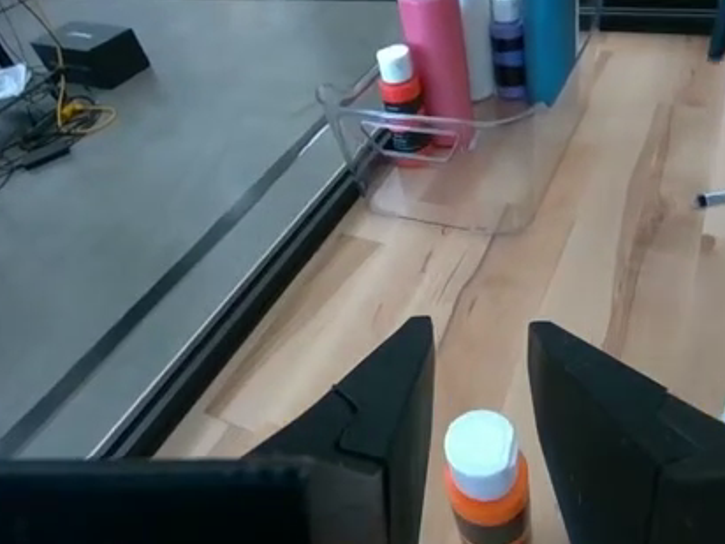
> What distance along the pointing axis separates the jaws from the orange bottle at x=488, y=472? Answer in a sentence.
The approach-axis offset between the TCP and the orange bottle at x=488, y=472 is 2.6 in.
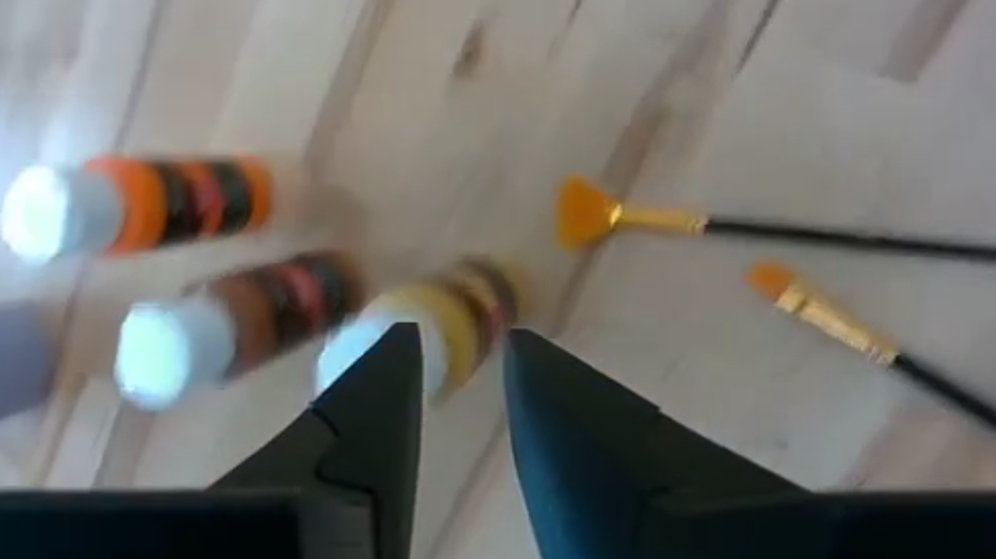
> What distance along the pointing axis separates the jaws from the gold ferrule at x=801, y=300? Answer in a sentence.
The approach-axis offset between the TCP and the gold ferrule at x=801, y=300 is 3.5 in.
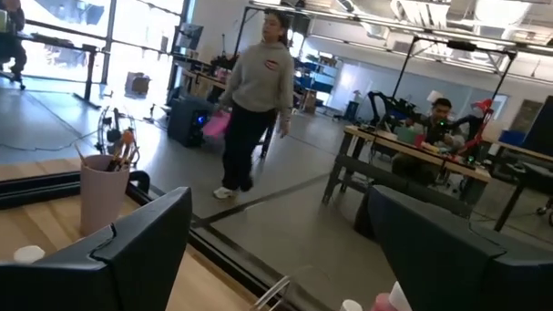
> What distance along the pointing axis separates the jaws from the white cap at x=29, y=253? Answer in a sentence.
The approach-axis offset between the TCP and the white cap at x=29, y=253 is 6.2 in.
